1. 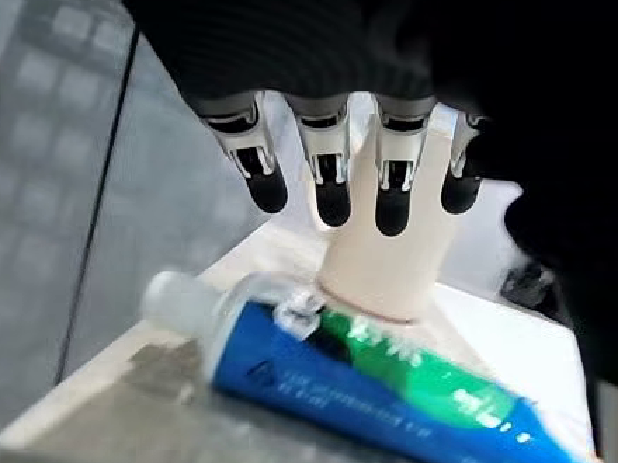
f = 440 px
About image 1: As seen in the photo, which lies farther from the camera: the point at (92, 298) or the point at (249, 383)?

the point at (92, 298)

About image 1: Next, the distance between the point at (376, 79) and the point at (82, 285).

about 649 millimeters

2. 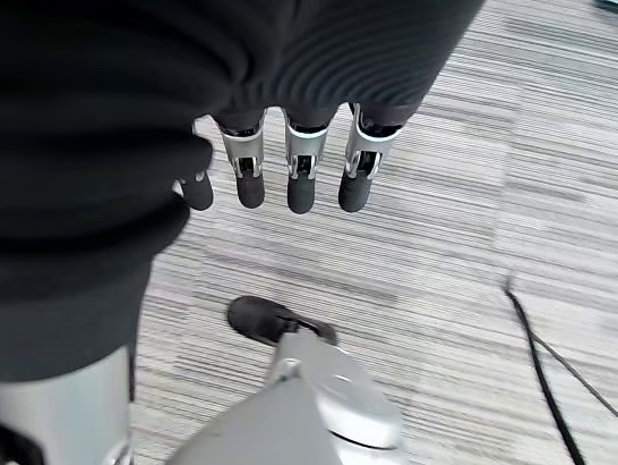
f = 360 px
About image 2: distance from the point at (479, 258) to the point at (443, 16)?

about 601 millimeters

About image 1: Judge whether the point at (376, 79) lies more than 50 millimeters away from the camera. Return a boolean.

true

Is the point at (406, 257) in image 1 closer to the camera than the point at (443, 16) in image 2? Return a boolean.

false

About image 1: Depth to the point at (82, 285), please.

about 641 millimeters

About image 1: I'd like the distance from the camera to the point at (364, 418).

about 166 millimeters

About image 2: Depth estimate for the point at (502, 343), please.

about 592 millimeters

